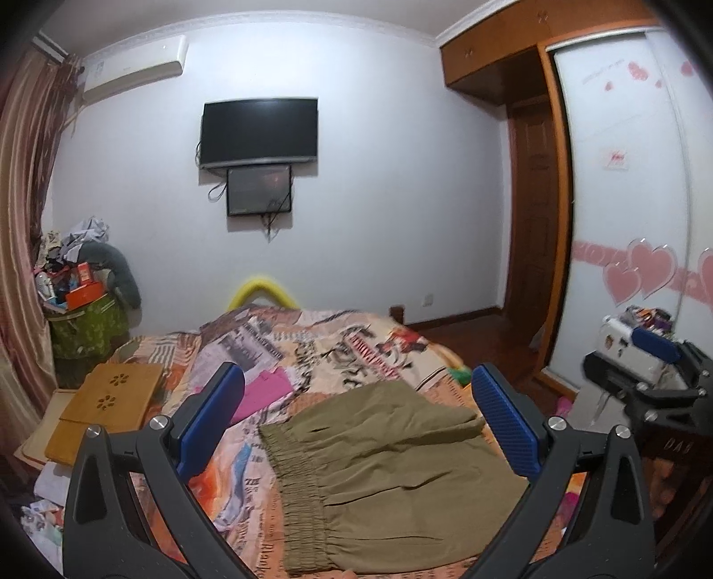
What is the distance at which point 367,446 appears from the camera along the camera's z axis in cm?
39.3

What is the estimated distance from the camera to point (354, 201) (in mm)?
1756

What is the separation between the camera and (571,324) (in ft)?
3.707

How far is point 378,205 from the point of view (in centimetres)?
181.7

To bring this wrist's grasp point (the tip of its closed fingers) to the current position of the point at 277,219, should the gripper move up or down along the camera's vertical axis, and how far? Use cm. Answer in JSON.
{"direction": "up", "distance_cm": 45.7}

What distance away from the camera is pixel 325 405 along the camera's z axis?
0.546 metres

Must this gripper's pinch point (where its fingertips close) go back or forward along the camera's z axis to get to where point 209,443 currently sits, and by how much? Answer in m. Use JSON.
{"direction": "back", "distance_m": 0.053}

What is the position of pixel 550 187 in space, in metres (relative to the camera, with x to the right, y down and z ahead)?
(1.528, -0.789, 1.679)

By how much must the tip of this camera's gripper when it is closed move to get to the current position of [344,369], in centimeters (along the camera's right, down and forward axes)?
(-3.5, 17.5, 55.0)

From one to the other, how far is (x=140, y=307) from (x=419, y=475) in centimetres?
190.0

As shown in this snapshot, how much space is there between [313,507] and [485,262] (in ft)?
7.943

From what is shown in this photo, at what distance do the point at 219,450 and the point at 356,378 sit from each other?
0.368 metres

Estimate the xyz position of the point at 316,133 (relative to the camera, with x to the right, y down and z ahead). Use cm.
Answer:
(-26.1, -94.9, 149.6)

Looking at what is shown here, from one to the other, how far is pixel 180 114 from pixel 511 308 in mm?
3075

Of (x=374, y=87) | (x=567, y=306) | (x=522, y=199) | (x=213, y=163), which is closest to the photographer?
(x=567, y=306)

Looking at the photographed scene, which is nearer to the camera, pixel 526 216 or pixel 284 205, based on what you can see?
pixel 284 205

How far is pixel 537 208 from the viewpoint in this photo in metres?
1.853

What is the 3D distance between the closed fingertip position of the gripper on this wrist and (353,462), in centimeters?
33.4

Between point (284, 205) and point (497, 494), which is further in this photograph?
point (284, 205)

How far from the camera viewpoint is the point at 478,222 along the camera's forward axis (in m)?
2.157

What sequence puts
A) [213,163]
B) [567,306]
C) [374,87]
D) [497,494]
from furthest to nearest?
1. [374,87]
2. [213,163]
3. [567,306]
4. [497,494]

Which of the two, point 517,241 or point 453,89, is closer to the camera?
point 453,89

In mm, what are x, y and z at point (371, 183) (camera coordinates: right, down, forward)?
(92, -702, 1762)

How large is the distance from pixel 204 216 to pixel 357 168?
3.394ft

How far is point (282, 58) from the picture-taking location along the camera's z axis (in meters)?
1.307

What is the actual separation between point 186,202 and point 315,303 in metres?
1.089

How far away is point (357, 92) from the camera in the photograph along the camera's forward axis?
1545 mm
